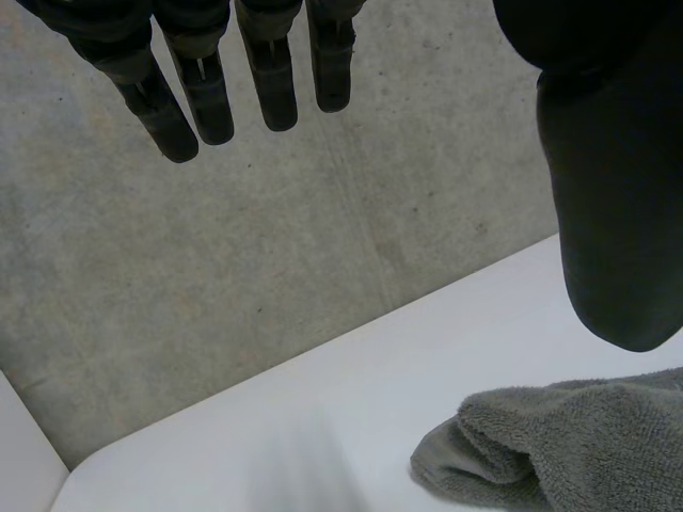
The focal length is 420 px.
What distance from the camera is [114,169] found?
0.583 meters

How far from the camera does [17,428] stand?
1.849ft

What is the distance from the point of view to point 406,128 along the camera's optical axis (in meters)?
0.690

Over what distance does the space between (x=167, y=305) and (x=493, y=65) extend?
66.7 cm

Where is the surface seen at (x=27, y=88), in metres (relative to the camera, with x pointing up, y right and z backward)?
(0.222, -0.408, -0.538)

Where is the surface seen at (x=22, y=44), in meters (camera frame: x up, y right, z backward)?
(0.274, -0.405, -0.528)

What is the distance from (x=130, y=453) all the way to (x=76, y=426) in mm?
104

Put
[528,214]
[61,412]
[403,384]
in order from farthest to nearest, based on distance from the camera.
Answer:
[528,214] → [61,412] → [403,384]

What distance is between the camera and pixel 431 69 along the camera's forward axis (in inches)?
26.94

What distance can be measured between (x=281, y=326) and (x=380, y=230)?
23.0 centimetres

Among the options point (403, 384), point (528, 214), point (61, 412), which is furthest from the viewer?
point (528, 214)

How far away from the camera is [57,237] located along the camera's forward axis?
22.77 inches

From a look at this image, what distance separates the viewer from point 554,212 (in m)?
0.802

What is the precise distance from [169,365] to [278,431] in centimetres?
22.1

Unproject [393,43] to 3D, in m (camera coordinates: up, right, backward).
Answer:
(0.343, 0.080, -0.659)

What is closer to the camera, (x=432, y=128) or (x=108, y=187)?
(x=108, y=187)

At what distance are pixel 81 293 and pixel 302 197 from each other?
0.352m

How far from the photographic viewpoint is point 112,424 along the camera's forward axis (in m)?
0.645

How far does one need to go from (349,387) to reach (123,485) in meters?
0.324

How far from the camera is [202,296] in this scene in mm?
648

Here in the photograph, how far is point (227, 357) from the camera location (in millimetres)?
676

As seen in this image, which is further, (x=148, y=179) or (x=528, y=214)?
(x=528, y=214)

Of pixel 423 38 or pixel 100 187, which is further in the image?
pixel 423 38
